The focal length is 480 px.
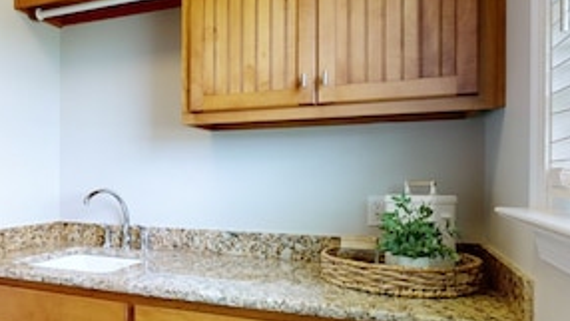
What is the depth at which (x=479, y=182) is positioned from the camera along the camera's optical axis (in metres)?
1.77

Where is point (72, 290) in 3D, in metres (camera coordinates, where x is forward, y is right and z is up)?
(1.41, -0.69, -0.42)

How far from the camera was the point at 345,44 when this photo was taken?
154 cm

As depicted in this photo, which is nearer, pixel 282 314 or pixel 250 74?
pixel 282 314

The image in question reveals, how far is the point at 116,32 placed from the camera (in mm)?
2041

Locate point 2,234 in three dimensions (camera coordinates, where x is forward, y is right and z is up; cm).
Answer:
(173, -116, -30)

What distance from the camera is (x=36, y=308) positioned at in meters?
1.43

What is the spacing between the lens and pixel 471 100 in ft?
4.85

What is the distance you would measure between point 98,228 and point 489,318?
1.54m

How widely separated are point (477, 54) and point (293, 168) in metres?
0.72

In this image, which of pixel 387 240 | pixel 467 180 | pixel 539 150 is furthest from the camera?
pixel 467 180

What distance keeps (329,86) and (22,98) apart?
4.27 feet

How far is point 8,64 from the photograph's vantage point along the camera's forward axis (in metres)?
1.80

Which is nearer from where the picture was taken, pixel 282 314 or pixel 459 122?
pixel 282 314

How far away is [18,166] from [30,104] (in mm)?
288

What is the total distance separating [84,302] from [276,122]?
878mm

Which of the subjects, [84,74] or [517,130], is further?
[84,74]

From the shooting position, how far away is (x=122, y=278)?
1.41 meters

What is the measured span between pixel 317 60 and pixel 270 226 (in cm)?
68

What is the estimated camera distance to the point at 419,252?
1.41 metres

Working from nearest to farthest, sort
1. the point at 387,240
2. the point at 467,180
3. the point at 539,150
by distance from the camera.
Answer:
the point at 539,150 < the point at 387,240 < the point at 467,180

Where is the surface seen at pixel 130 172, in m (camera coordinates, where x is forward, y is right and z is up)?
(2.03, -0.70, -0.05)

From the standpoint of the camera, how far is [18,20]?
185cm
